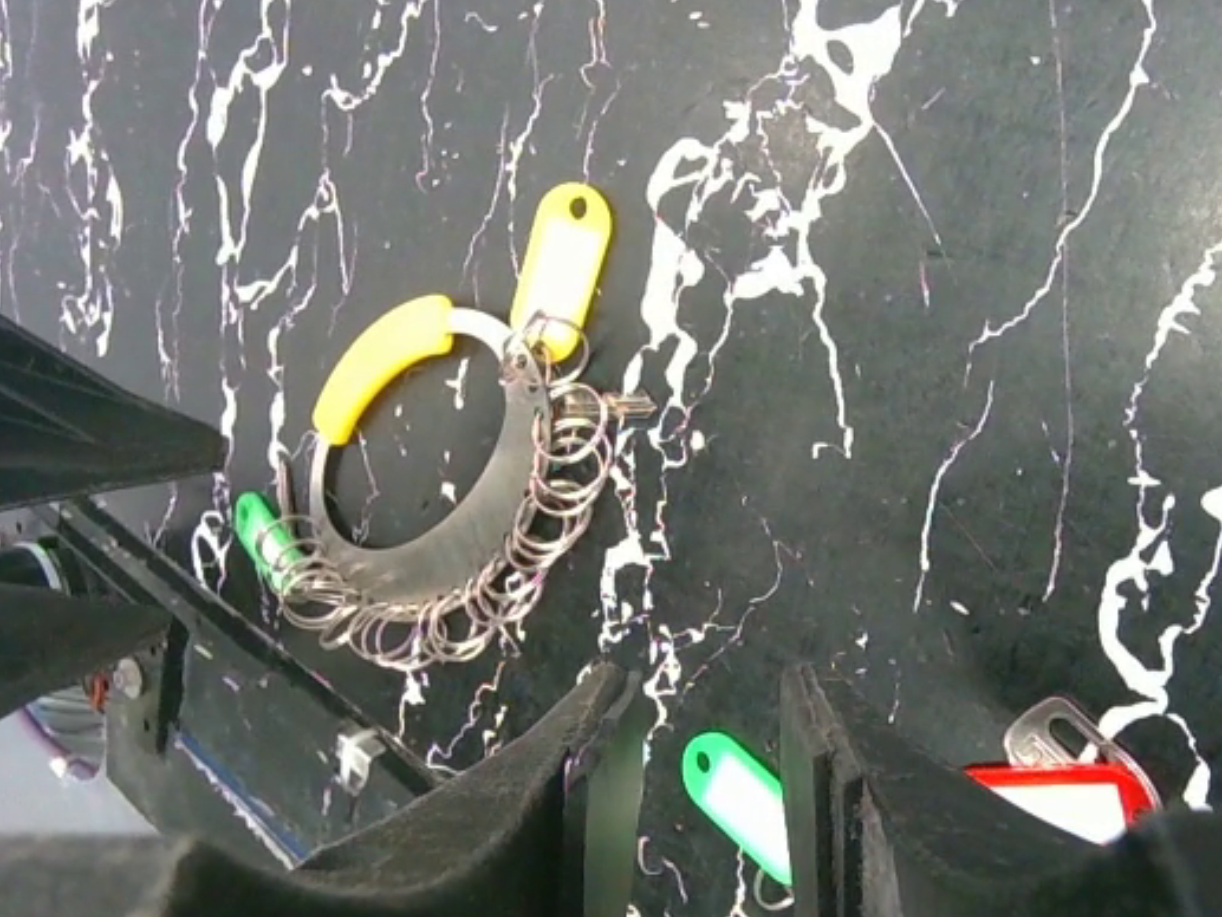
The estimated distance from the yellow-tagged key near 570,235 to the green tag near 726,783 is 15.1 cm.
